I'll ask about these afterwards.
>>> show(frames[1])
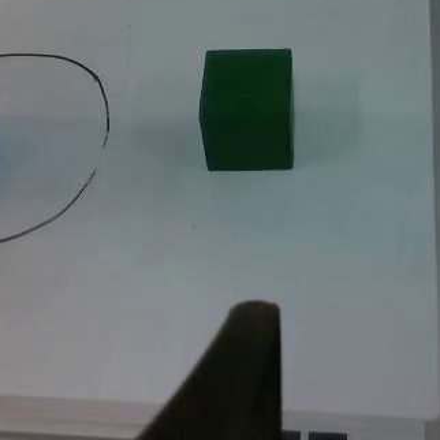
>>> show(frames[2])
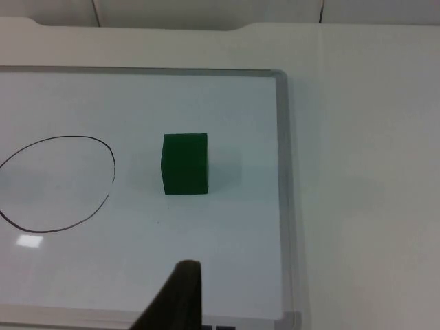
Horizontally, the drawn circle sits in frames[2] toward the left.
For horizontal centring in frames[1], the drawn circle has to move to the right.
